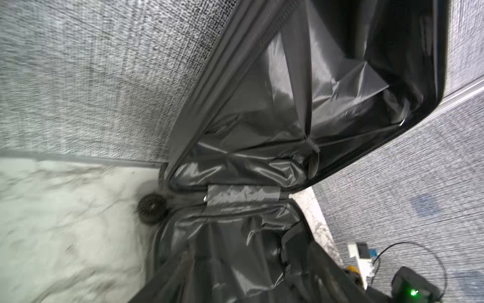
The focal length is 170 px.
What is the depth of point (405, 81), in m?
0.260
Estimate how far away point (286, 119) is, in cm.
31.2
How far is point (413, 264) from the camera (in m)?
0.611
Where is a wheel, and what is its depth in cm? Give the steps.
Position in the image: (152, 204)
Edge pixels: (148, 194), (155, 223)
Size in the image = sqrt((155 - 148)**2 + (223 - 194)**2) = 30 px
Real size ~ 6.1 cm
Depth = focal length * real size / size in the image = 170 * 6.1 / 30 = 34.6 cm
